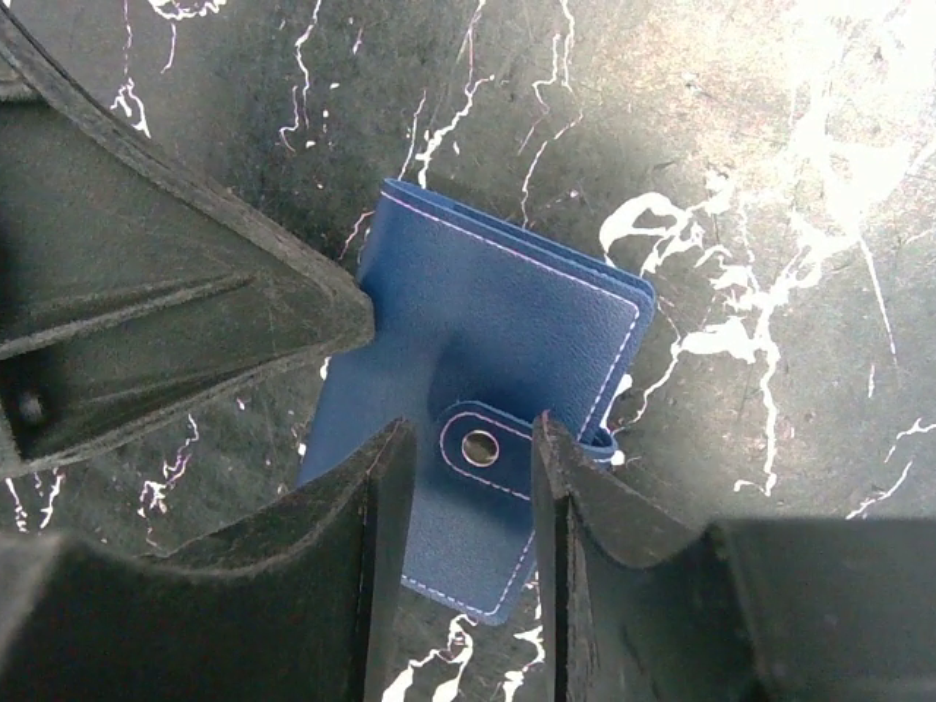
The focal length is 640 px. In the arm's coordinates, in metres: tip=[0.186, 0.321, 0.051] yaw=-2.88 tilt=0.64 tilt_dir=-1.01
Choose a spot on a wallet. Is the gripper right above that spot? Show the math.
Wallet: at (512, 318)
Where the gripper would land: (482, 413)
Gap right in the image ≈ 0.007 m
Gap up in the image ≈ 0.024 m
Image right, in the arm's axes = (cos(yaw), sin(yaw)) = (cos(-2.88), sin(-2.88)) = (-0.966, -0.259)
Image up, in the arm's axes = (-sin(yaw), cos(yaw)) = (0.259, -0.966)
Move = gap right × image right + gap up × image up = 0.007 × (-0.966, -0.259) + 0.024 × (0.259, -0.966) = (-0.001, -0.025) m
Target = tip + move = (0.186, 0.321) + (-0.001, -0.025) = (0.185, 0.296) m
Length of the move = √((-0.001)² + (-0.025)²) = 0.025 m
Lined up (within 0.02 m)? 0.025 ≥ 0.02, so no
